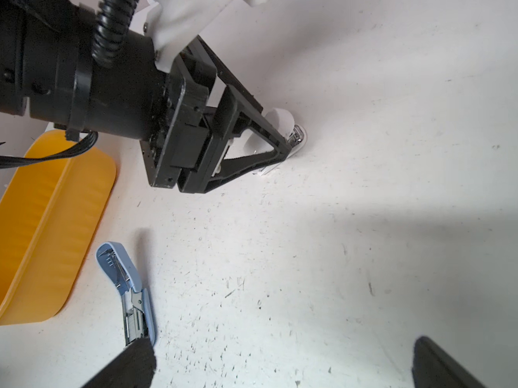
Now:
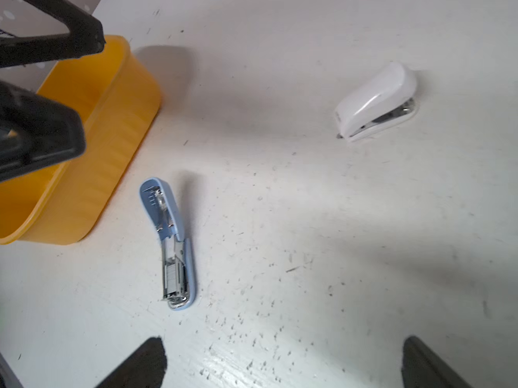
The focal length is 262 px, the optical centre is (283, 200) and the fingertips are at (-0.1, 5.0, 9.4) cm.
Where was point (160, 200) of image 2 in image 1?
[115, 260]
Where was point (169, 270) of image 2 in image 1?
[130, 320]
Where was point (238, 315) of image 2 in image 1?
[191, 346]
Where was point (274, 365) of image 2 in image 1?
[222, 382]
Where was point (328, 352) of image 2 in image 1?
[262, 358]
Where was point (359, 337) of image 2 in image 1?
[284, 338]
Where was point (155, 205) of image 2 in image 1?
[113, 265]
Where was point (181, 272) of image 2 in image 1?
[140, 319]
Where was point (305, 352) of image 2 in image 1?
[245, 364]
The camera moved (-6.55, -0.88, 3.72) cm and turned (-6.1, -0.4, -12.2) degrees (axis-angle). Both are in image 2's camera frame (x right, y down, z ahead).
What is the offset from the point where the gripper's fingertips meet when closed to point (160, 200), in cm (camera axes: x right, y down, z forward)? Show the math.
Same point in image 1: (115, 260)
Lens distortion: small
Corrected for the turn = (115, 260) rotated by (6.1, 0.4, 12.2) degrees = (114, 195)
Parallax in x = 114 - 160 = -46 px
Pixels from centre = 114 - 283 = -169 px
Depth = (focal length × move right - pixels from centre × move ahead) / parallax = (262 × (-6.55) - (-169) × 3.72) / (-46) = (-1716.1 - (-628.68)) / (-46) = -1087.42 / (-46) = 23.6 cm
Right of the camera = (x - centre x) × depth / focal length = (160 - 283) × 23.6 / 262 = -11.1 cm
Down from the camera = (y - centre y) × depth / focal length = (200 - 200) × 23.6 / 262 = 0.0 cm
From the fingertips = (right, down, depth) - fingertips = (-11.1, 0.0, 23.6) - (-0.1, 5.0, 9.4) = (-11.0, -5.0, 14.2) cm
Between the fingers? no
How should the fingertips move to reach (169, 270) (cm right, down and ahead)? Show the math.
Same point in image 1: (130, 320)
Lens distortion: small
Corrected for the turn = (130, 320) rotated by (6.1, 0.4, 12.2) degrees = (120, 255)
Parallax in x = 120 - 169 = -49 px
Pixels from centre = 120 - 283 = -163 px
Depth = (focal length × move right - pixels from centre × move ahead) / parallax = (262 × (-6.55) - (-163) × 3.72) / (-49) = (-1716.1 - (-606.36)) / (-49) = -1109.74 / (-49) = 22.6 cm
Right of the camera ≈ -9.9 cm
Down from the camera ≈ 5.7 cm
From the fingertips = (right, down, depth) - fingertips = (-9.9, 5.7, 22.6) - (-0.1, 5.0, 9.4) = (-9.8, 0.7, 13.2) cm
Between the fingers? no
